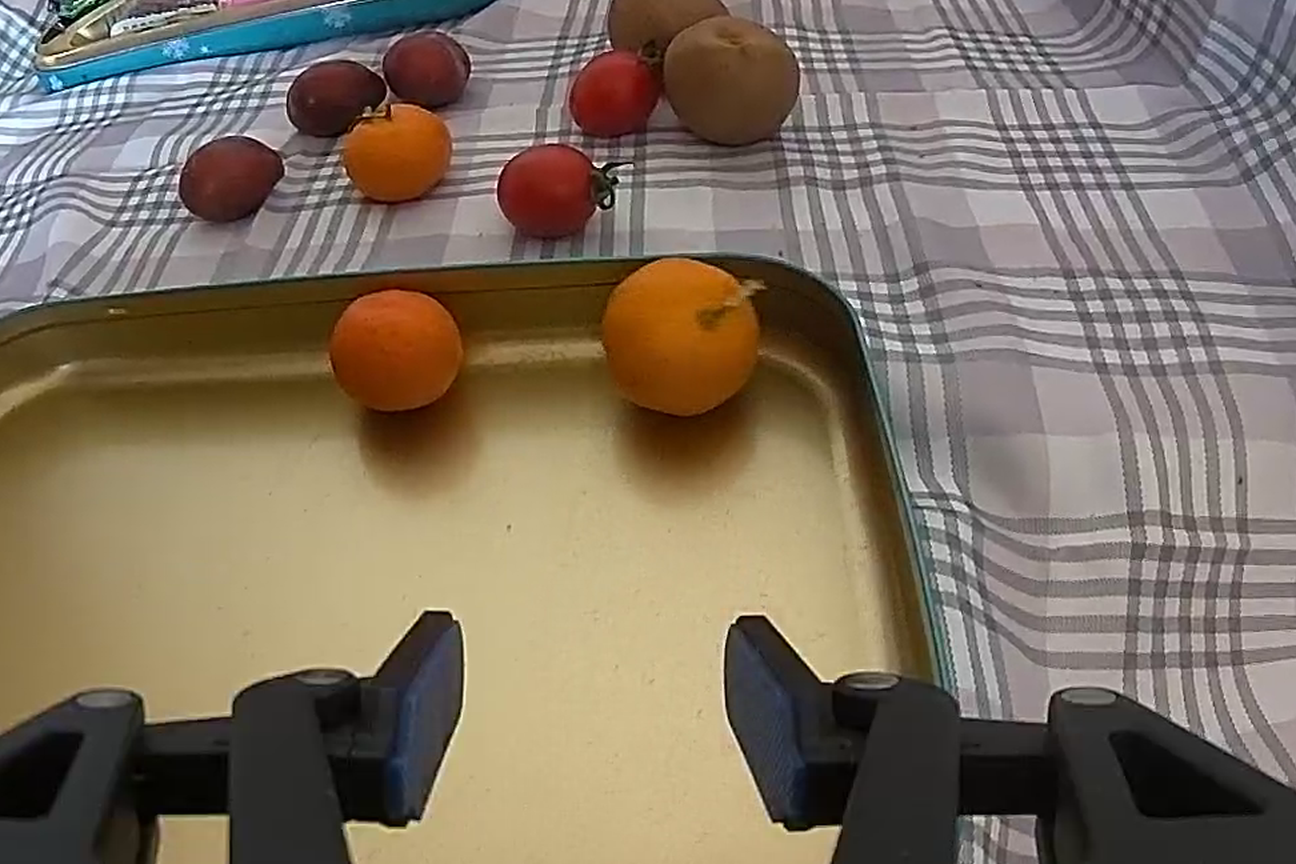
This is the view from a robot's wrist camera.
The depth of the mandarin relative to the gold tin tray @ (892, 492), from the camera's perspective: farther.
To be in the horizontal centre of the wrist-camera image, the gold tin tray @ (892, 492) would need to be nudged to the left.
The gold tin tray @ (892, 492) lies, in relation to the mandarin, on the right side of it in the image.
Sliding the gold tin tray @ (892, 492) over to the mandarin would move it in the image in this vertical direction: up.
